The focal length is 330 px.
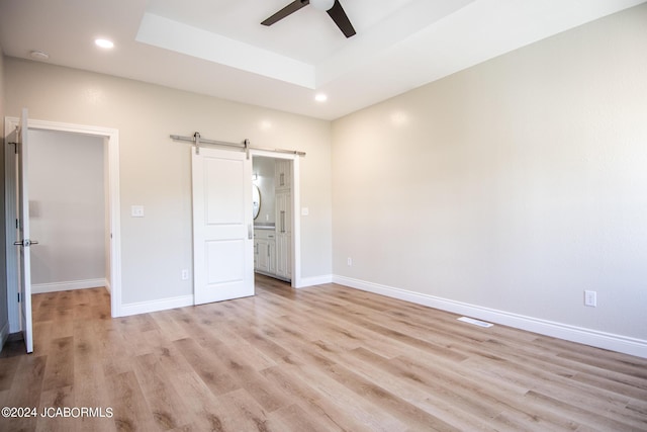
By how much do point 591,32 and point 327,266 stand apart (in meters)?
4.26

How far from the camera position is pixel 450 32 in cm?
289

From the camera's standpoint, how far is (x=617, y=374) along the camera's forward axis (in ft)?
7.49

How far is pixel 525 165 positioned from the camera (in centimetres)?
317

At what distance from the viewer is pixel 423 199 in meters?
4.11

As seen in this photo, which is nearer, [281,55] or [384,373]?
[384,373]

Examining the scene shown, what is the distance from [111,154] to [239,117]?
5.38ft

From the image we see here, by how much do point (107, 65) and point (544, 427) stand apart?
4650 millimetres

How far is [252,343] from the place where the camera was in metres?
2.93

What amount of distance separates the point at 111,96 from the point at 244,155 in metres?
1.62

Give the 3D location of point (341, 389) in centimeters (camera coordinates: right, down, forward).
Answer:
(12, 112, 215)

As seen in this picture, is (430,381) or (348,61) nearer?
(430,381)

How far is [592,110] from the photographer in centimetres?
277

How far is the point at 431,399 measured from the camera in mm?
2018

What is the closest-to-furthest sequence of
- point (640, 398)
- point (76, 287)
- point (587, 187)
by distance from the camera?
point (640, 398) → point (587, 187) → point (76, 287)

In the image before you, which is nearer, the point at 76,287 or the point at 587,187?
the point at 587,187

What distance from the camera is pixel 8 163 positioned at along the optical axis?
3.17 m

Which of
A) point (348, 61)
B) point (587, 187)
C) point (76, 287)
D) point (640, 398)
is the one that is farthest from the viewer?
point (76, 287)

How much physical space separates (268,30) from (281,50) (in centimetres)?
42

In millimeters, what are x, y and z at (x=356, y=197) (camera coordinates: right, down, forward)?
(508, -281, 5117)

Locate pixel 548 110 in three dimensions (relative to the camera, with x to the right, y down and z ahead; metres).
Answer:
(2.05, -0.96, 3.01)

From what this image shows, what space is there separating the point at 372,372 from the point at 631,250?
2256 mm

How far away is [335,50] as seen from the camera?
3725 millimetres
